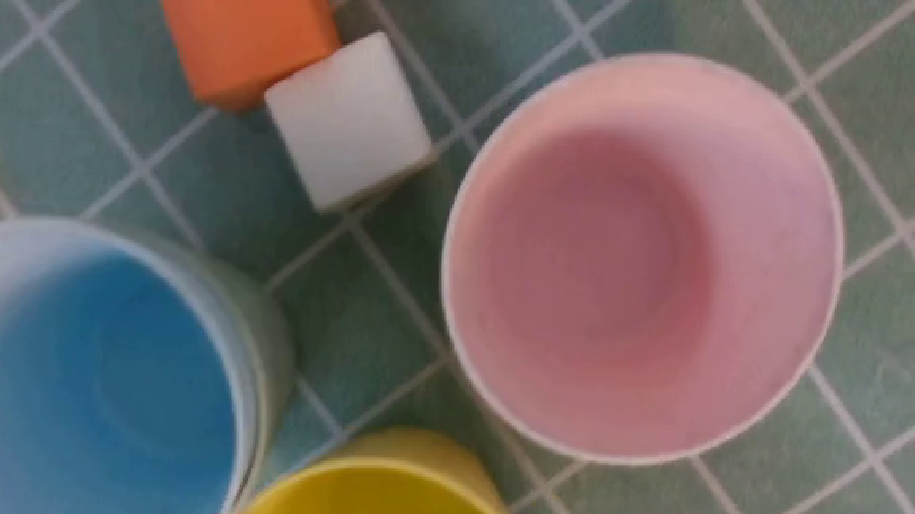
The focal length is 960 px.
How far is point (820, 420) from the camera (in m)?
0.265
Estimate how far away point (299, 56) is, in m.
0.229
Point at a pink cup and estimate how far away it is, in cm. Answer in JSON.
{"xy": [643, 253], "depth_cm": 25.7}
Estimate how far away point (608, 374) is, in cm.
24.6
